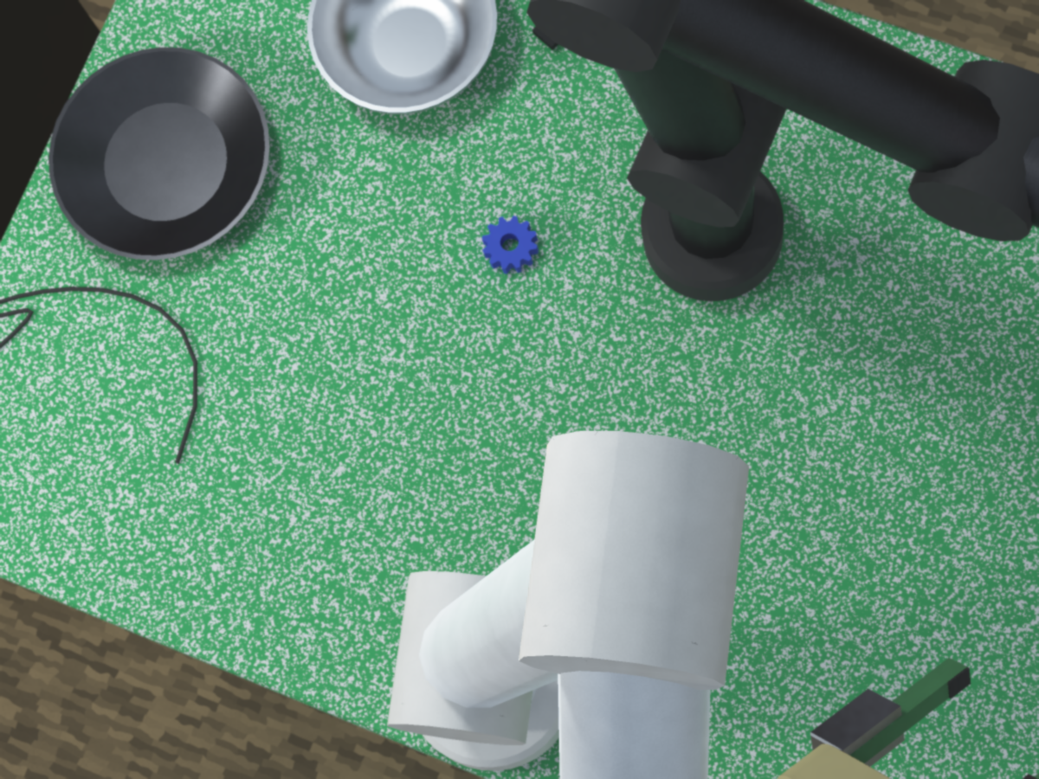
Camera-to-bowl at (401, 49) range (m)? Leave out the unit.
Answer: 1.53
Checking: how far is the gear at (504, 234) from my camera right now (m)? Leave out the unit.
Answer: 1.48
Distance of pixel (777, 241) from the lens (m)? Leave out the unit.
Answer: 1.44
how about the plate at (158, 153), is it farther than 0.7 m from the camera
Write 1 for yes and 0 for no.
Answer: 1
